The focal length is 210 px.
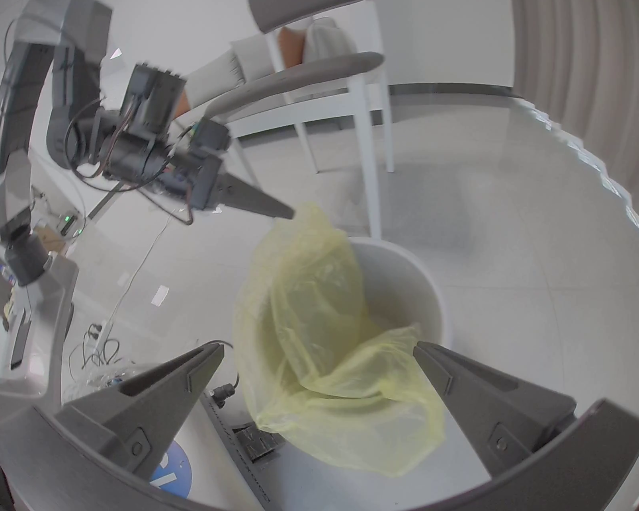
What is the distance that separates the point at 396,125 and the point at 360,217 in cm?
79.9

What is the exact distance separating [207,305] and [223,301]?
0.062 m

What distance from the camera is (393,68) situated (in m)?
1.239

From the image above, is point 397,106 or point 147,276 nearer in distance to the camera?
point 147,276

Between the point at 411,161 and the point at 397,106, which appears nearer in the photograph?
the point at 411,161

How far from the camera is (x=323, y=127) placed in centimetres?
124.7

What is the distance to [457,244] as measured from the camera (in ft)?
1.629

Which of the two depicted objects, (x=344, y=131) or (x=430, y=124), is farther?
(x=344, y=131)

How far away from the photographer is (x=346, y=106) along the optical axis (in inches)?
11.92

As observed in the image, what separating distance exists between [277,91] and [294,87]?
3.3cm

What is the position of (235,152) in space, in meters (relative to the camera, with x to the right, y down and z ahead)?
(-0.204, -0.248, 0.443)

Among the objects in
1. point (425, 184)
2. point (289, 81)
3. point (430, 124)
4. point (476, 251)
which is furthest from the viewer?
point (430, 124)

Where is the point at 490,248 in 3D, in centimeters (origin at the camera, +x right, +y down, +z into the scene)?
(46.0, -1.3, 45.7)

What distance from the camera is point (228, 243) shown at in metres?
0.744

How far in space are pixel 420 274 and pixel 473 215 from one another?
1.551 ft

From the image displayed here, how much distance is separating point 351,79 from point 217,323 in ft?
2.136

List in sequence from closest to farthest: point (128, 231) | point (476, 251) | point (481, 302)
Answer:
point (481, 302)
point (476, 251)
point (128, 231)

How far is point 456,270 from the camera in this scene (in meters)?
0.456

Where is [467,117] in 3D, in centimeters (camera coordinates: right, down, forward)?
(92.1, -83.5, 93.7)

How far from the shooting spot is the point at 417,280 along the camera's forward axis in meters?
0.251

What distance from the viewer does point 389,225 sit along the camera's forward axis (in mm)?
601

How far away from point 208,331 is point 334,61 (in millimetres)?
685

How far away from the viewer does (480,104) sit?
41.19 inches
